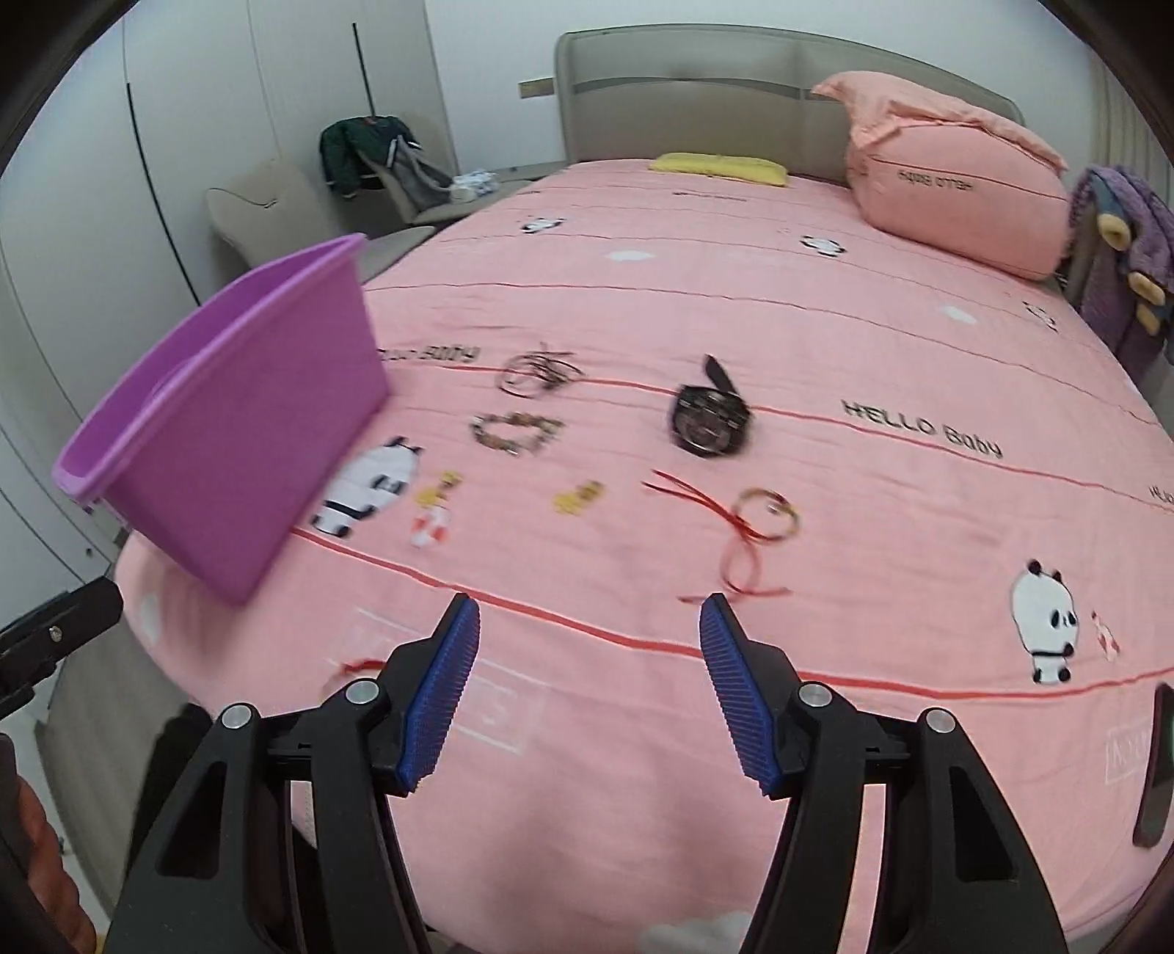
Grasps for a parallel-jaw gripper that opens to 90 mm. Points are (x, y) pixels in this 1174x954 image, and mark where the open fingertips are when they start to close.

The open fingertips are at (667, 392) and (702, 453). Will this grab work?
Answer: Yes

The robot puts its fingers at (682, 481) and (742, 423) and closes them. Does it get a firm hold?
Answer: No

